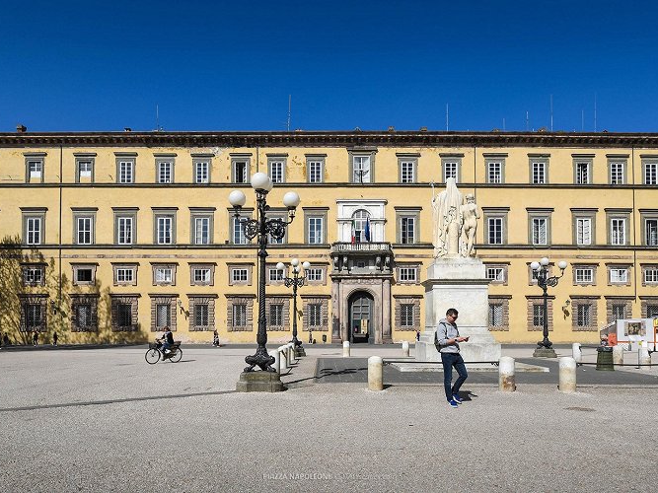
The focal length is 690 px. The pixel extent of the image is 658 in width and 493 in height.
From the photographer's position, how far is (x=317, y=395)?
14415mm

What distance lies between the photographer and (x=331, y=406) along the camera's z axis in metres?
12.6

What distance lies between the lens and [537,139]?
50061 millimetres

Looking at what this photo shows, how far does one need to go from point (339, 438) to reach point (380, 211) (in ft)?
134

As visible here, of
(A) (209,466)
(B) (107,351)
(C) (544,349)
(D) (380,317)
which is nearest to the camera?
(A) (209,466)

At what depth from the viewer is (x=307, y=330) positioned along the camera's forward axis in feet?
161

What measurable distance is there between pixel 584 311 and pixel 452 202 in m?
32.3

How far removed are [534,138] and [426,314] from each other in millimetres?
32208

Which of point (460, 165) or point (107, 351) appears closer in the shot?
point (107, 351)

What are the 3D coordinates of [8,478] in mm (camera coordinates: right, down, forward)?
(-3262, 2363, 7038)

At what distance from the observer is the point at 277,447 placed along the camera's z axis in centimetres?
872

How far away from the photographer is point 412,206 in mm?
49706

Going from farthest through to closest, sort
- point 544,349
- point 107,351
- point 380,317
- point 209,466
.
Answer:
1. point 380,317
2. point 107,351
3. point 544,349
4. point 209,466

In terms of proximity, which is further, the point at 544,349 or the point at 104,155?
the point at 104,155

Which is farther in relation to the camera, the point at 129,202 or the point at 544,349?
the point at 129,202

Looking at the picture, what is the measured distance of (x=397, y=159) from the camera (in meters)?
50.3

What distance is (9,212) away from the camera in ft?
164

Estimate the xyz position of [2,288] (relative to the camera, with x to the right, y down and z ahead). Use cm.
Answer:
(-2327, 299, 4930)

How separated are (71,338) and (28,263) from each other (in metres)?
6.23

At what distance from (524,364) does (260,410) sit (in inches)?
485

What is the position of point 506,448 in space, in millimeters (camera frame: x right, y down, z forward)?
(2218, 2520, 8628)

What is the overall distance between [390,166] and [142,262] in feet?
62.9

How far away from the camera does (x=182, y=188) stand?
50086 millimetres
